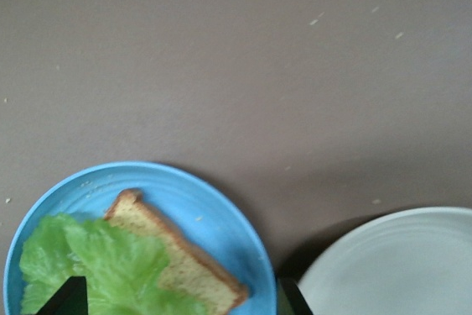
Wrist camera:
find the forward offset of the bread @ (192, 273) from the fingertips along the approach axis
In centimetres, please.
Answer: 5.8 centimetres
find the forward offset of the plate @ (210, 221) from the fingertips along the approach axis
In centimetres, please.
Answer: 6.9 centimetres
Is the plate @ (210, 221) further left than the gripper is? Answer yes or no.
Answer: no
